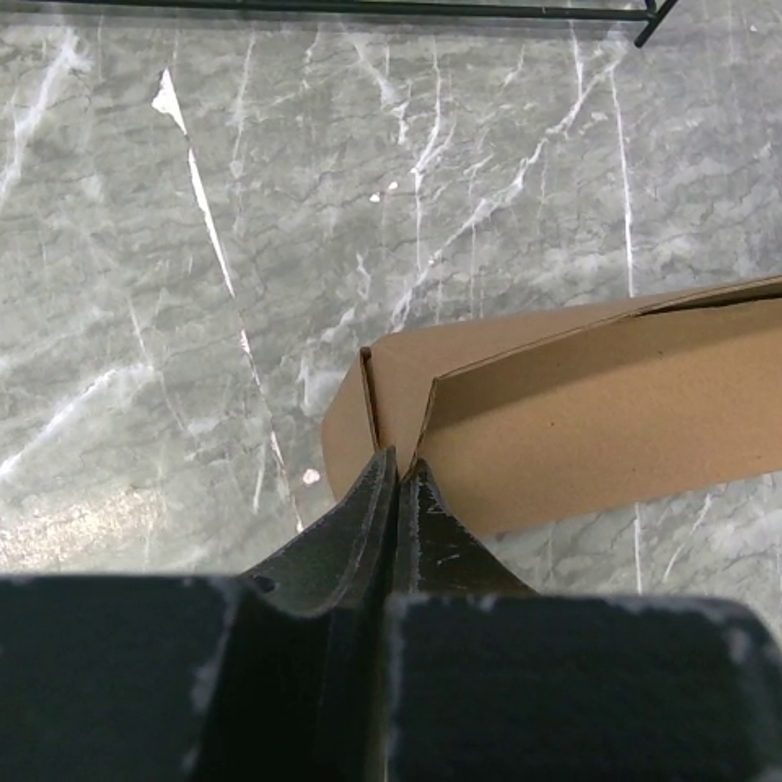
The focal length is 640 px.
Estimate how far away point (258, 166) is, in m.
0.259
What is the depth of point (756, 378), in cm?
18.4
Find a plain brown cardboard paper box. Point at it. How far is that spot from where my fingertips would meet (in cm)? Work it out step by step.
Where the fingertips would meet: pixel (404, 471), depth ≈ 14.9 cm
Plain brown cardboard paper box: pixel (559, 414), depth ≈ 17.1 cm
Forward = object depth − fingertip depth = 17.1 − 14.9 = 2.2 cm
Right of the fingertips ≈ 4.1 cm
Down from the fingertips ≈ -1.2 cm
Distance = √(forward² + right² + down²) = √(2.2² + 4.1² + (-1.2)²) = 4.8 cm
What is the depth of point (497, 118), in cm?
30.1
